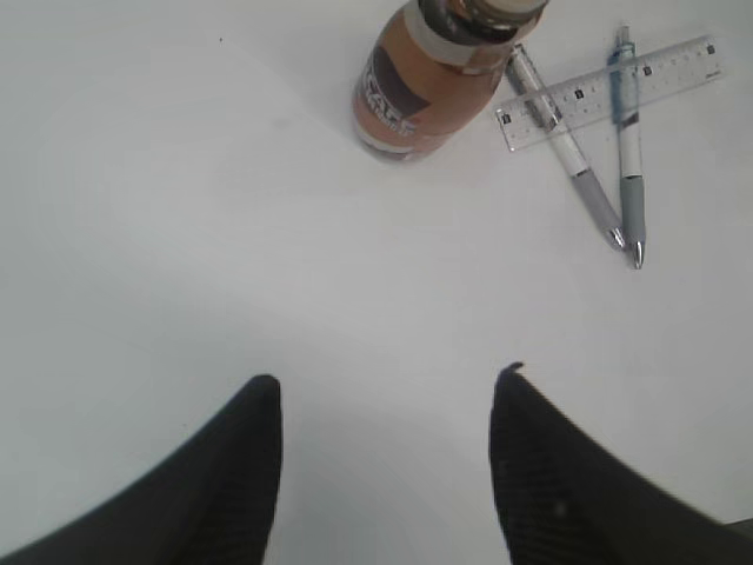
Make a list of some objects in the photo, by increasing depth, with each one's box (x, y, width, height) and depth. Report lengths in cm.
brown glass bottle: [353, 0, 195, 159], 22.7 cm
white and gray pen: [507, 44, 119, 206], 34.4 cm
clear plastic ruler: [495, 35, 229, 116], 35.7 cm
white and gray pen: [611, 26, 35, 244], 36.4 cm

